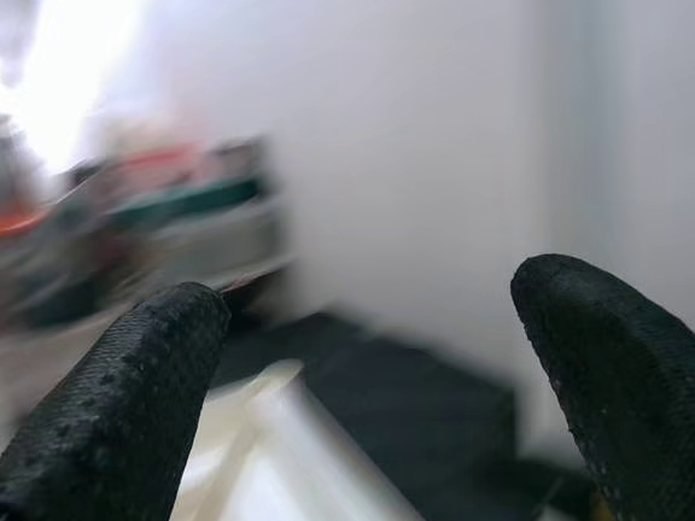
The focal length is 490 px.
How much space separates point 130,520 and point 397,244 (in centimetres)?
75.8

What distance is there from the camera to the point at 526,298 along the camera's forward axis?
0.097m

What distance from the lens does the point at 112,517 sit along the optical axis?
0.191 ft

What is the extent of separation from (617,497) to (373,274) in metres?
0.790

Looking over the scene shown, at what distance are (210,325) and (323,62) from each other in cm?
81.3

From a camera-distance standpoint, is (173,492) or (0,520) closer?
(0,520)

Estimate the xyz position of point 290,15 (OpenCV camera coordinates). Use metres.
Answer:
(-0.102, -0.436, 0.856)

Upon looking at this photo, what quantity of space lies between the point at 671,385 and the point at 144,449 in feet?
0.225

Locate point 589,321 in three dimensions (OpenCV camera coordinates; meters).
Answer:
(0.039, 0.010, 0.079)

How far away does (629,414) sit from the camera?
0.226ft

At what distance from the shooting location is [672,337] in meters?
0.068

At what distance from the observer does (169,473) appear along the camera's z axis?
2.82 inches

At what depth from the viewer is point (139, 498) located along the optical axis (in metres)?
0.063

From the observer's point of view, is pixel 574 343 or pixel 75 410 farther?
pixel 574 343

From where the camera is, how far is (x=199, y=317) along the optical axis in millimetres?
87

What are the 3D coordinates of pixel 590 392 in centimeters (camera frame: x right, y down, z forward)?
(3.8, 2.1, 7.8)

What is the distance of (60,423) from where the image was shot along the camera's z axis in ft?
0.188

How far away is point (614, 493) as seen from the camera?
7.1 centimetres

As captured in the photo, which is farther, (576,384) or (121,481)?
(576,384)

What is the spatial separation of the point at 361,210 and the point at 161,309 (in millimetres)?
769

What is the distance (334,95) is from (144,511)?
0.818m
